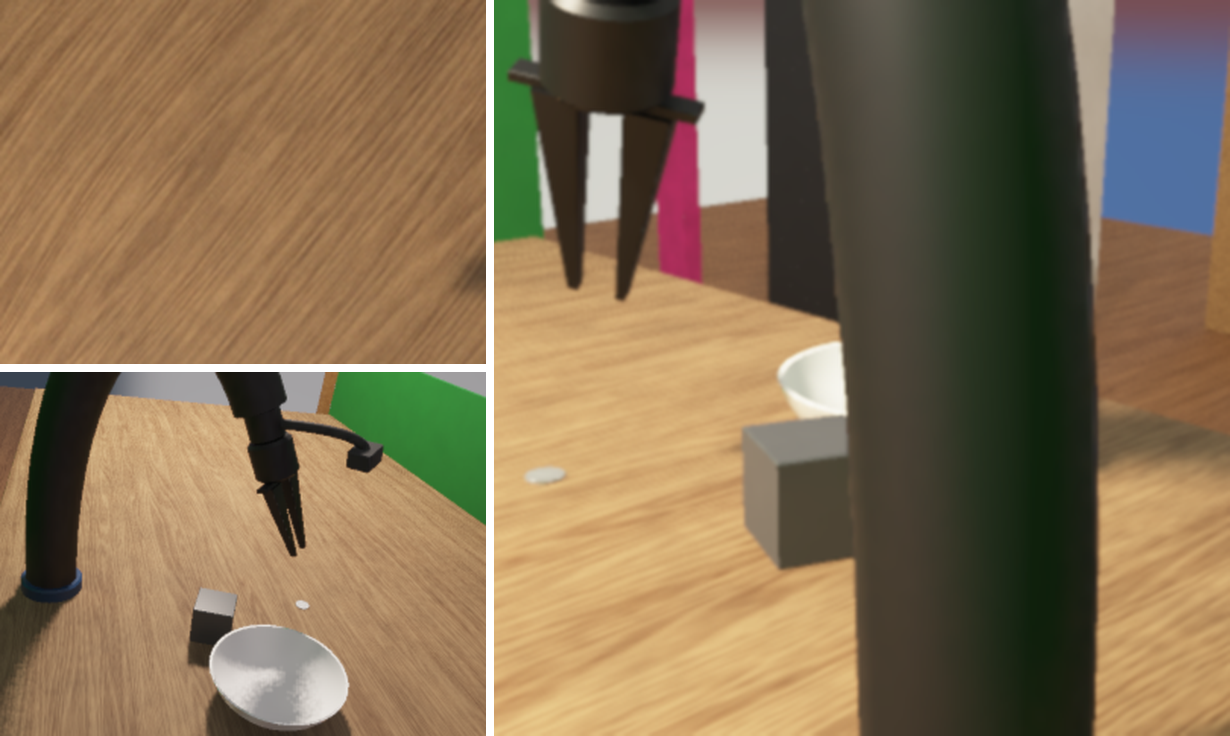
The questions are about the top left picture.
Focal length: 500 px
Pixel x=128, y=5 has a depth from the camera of 34.5 centimeters.
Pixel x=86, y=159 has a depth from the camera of 32.1 centimeters.
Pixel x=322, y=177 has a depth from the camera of 28.0 centimeters.
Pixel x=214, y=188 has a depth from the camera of 29.4 centimeters.
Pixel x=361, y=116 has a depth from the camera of 28.3 centimeters.
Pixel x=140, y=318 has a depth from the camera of 28.6 centimeters.
